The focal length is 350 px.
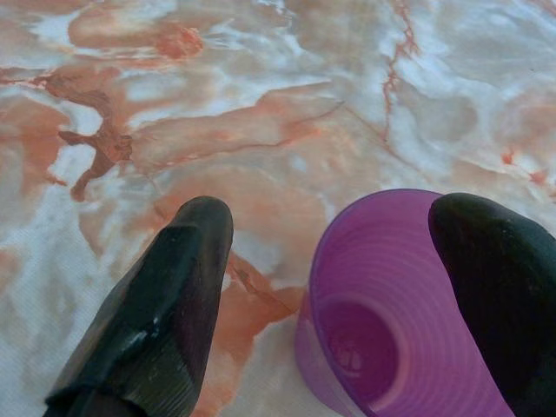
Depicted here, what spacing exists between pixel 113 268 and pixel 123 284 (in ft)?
0.423

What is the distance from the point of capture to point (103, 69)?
25.4cm

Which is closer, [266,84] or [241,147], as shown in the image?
[241,147]

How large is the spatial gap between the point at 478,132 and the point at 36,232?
0.305 m

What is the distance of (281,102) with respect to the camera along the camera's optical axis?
260 mm

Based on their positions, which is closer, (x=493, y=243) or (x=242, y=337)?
(x=493, y=243)

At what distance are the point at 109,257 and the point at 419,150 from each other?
0.213 metres

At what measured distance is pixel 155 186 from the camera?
20.7 cm

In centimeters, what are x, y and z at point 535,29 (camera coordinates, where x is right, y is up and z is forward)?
(28.0, 19.5, 37.9)

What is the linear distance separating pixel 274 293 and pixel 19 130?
0.186 meters

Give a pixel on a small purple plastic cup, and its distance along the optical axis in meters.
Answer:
(394, 304), 0.174 meters

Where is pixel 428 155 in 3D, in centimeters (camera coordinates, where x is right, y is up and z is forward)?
(10.8, 3.8, 25.1)

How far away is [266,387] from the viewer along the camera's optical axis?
158mm

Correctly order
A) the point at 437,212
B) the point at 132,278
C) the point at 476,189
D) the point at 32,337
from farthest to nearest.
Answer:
the point at 476,189 > the point at 32,337 > the point at 437,212 > the point at 132,278

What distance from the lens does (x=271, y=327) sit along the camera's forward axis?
17.2 centimetres

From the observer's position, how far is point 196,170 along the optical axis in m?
0.216

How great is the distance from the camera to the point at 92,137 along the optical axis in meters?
0.220

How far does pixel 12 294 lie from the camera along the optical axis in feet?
0.540
